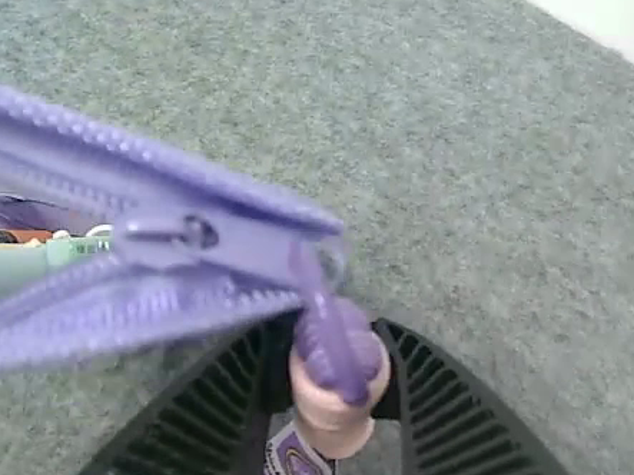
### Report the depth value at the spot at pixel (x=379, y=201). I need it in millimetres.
About 311 mm.

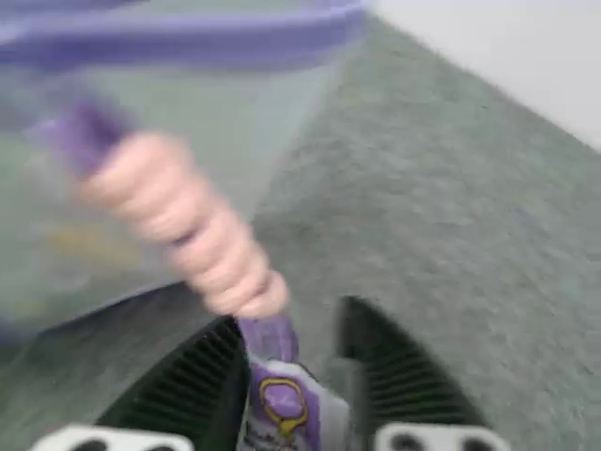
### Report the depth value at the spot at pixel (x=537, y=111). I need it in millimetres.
About 467 mm.

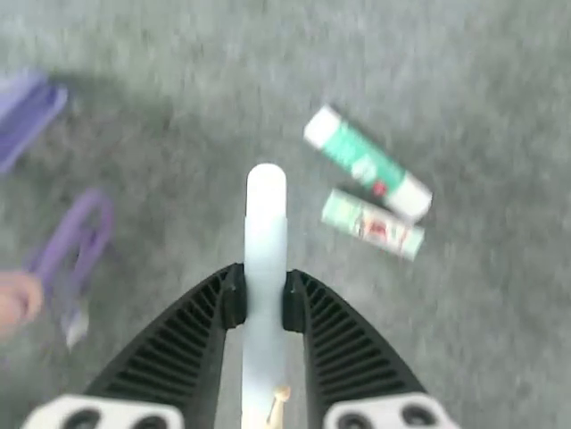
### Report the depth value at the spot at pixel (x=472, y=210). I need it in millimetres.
About 246 mm.

